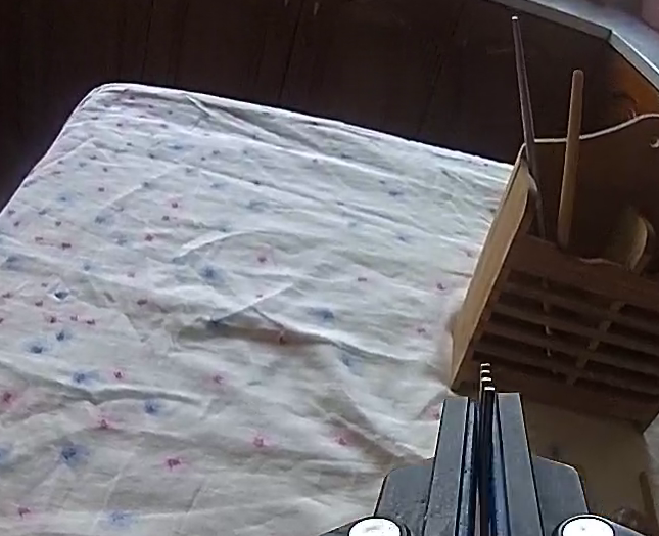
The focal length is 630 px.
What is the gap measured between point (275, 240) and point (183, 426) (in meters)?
0.178

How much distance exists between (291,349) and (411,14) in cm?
116.2

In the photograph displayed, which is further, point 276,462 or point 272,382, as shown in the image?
point 272,382

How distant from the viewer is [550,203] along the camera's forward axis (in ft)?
1.147

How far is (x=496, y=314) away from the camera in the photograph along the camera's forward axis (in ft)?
1.132

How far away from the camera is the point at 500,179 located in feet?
2.002

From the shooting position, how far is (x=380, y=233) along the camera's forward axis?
1.620 feet

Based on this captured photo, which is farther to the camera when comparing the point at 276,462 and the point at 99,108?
the point at 99,108

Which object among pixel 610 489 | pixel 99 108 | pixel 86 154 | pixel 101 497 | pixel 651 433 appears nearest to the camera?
pixel 101 497

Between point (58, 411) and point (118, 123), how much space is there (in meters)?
0.319

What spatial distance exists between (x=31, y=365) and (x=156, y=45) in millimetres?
1260

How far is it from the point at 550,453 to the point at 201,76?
52.12 inches

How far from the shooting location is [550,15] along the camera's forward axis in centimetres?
131.2

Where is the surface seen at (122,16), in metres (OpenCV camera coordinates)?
(-0.520, -0.579, 1.370)

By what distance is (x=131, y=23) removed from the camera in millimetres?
1380

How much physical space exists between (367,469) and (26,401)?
0.612ft

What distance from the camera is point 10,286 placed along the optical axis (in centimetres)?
36.5

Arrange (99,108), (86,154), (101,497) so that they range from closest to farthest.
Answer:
(101,497), (86,154), (99,108)

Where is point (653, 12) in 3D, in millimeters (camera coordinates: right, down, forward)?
(928, -768, 1581)

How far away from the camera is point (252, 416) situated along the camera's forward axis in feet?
1.091

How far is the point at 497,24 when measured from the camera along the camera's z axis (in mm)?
1335

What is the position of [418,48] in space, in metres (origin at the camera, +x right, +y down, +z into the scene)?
(0.191, -0.505, 1.387)

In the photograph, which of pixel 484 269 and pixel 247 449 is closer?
pixel 247 449
